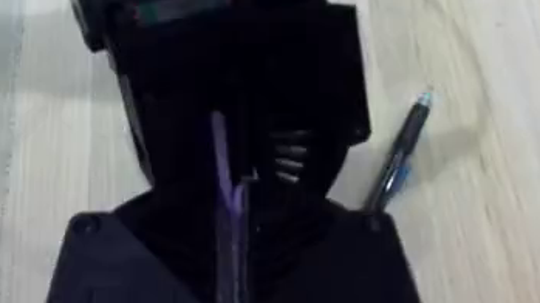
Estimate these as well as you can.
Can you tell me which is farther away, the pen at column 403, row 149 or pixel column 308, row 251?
The pen at column 403, row 149
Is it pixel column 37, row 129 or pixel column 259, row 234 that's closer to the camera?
Pixel column 259, row 234
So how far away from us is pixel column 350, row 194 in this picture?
About 13.4 inches
